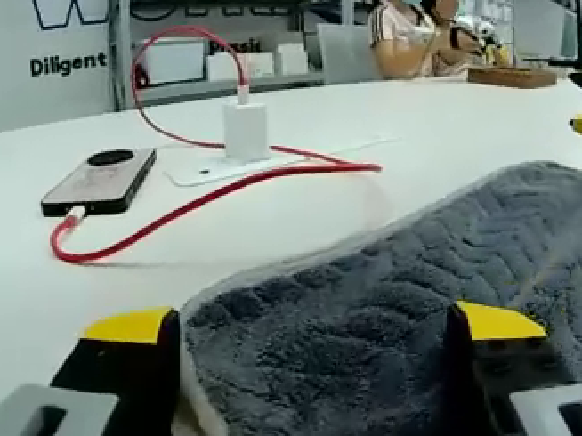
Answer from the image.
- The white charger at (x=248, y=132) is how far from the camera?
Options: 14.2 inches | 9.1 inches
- 14.2 inches
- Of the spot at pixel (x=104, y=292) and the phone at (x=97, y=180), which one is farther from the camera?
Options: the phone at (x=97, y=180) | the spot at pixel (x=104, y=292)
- the phone at (x=97, y=180)
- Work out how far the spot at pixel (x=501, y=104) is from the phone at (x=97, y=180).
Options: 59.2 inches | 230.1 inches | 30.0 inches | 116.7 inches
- 30.0 inches
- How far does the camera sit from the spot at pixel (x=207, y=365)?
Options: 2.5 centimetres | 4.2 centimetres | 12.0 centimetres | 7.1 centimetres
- 12.0 centimetres
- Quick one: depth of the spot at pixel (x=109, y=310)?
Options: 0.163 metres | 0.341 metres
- 0.163 metres
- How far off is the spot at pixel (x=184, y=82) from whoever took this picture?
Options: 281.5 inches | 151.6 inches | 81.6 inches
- 81.6 inches
